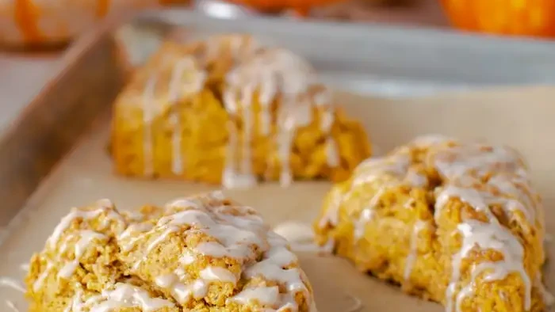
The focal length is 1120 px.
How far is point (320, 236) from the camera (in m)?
0.403
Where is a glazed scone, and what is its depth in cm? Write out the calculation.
Pixel: (233, 118)
Edges: (114, 108), (364, 132)
Size in pixels = √((364 − 114)² + (132 − 108)²) = 251 px
True size ≈ 10.0 cm
Depth = focal length × true size ÷ size in pixels = 1120 × 10.0 ÷ 251 = 44.6 cm
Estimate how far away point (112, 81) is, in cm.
50.3
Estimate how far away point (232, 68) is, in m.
0.457
